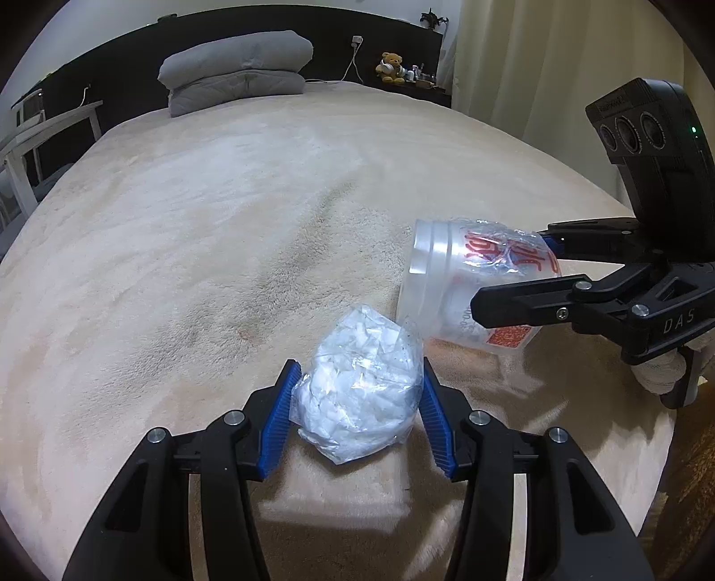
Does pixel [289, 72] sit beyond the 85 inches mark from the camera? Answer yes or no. No.
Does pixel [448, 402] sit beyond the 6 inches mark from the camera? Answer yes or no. No.
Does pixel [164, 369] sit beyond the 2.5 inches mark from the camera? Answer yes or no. Yes.
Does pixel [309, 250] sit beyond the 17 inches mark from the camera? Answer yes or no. No.
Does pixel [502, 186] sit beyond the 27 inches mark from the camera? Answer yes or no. No.
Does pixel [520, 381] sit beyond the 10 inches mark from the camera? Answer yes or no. No.
